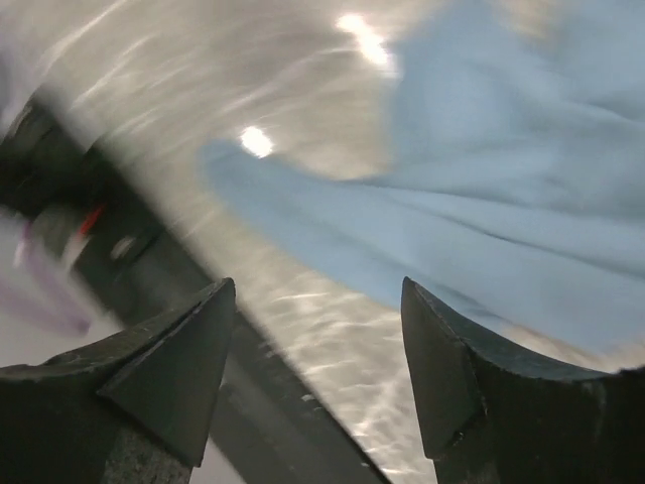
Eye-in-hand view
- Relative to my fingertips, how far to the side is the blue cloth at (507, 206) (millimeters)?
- 127 mm to the right
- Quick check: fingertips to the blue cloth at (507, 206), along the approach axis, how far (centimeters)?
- 11.3 cm
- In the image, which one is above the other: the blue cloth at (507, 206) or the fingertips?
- the blue cloth at (507, 206)
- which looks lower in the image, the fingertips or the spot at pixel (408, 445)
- the spot at pixel (408, 445)
